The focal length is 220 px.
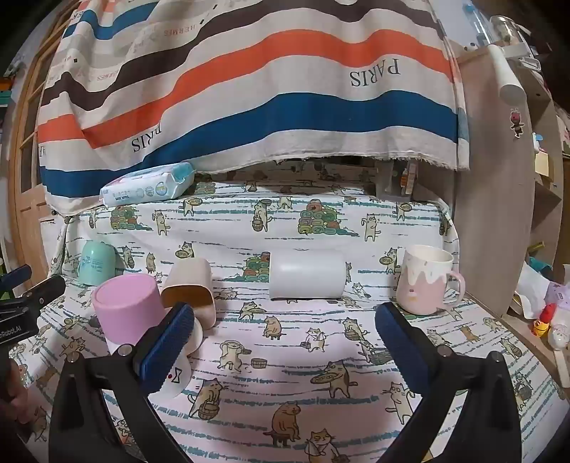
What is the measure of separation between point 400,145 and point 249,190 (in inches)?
11.80

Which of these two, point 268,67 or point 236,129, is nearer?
point 268,67

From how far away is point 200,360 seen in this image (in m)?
0.201

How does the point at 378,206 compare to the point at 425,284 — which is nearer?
the point at 425,284

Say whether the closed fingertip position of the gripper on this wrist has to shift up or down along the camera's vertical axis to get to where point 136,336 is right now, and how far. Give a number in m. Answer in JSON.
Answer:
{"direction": "down", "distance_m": 0.036}

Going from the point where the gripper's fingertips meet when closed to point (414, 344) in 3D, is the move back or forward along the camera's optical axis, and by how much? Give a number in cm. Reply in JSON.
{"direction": "back", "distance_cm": 6.1}

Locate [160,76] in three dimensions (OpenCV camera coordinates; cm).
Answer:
(-29.1, -38.3, 33.9)

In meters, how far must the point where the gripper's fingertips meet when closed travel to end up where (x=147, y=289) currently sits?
0.112

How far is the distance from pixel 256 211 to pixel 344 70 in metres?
0.317

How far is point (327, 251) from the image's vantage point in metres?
0.329

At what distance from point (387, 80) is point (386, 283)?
1.223ft

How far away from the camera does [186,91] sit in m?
0.341

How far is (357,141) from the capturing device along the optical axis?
0.363 metres

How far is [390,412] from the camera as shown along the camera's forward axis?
13.0 centimetres

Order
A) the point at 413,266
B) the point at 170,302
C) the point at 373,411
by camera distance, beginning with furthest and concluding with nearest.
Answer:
the point at 413,266
the point at 170,302
the point at 373,411

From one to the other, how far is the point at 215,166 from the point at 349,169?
0.316 meters

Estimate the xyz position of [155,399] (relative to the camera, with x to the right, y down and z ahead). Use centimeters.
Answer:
(-12.1, 14.9, 13.7)

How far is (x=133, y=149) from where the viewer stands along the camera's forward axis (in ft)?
1.325

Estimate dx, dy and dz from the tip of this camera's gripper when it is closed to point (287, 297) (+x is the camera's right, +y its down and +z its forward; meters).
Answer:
(0.003, 0.051, 0.196)

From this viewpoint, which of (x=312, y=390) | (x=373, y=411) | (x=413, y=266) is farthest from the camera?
(x=413, y=266)

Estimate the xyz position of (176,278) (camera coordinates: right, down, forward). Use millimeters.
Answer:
(-136, 48, 248)

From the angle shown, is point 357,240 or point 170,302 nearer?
point 170,302

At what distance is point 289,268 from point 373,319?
0.463 feet

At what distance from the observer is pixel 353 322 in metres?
0.272

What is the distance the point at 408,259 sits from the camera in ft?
0.920

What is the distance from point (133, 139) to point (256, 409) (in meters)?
0.567

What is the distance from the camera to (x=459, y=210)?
0.350 metres
